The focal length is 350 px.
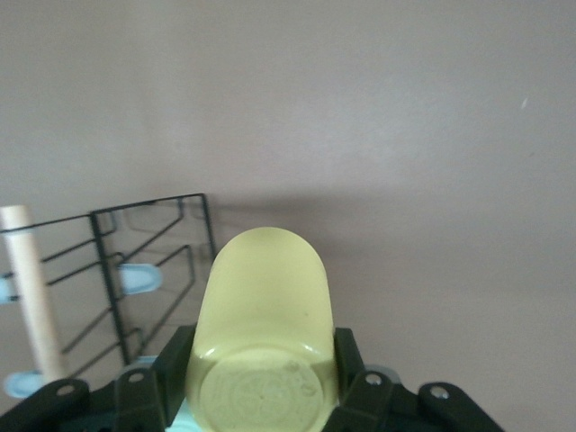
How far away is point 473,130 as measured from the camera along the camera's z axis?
0.346 m

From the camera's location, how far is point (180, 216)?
38.1 centimetres

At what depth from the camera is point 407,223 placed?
36.3cm

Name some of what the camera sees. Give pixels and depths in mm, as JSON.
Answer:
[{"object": "holder", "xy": [154, 236], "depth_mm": 385}, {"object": "yellow cup", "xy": [265, 297], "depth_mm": 136}]

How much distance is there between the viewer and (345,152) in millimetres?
358

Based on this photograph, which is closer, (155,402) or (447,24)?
(155,402)

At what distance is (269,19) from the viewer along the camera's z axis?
0.347 m

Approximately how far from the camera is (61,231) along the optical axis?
1.295 feet

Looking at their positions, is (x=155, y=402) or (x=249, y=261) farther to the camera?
(x=249, y=261)

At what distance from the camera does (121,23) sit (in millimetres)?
359

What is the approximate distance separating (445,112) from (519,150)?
3.29 inches

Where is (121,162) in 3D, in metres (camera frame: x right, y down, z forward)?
(-0.184, -0.060, 0.378)

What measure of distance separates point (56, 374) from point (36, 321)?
38 mm

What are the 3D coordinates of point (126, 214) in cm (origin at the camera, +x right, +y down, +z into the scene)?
(-18.2, -0.3, 38.5)

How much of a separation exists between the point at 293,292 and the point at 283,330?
0.080ft

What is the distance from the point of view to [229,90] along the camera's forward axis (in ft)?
1.179

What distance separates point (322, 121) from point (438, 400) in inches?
11.73

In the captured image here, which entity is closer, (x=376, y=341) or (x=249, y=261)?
(x=249, y=261)
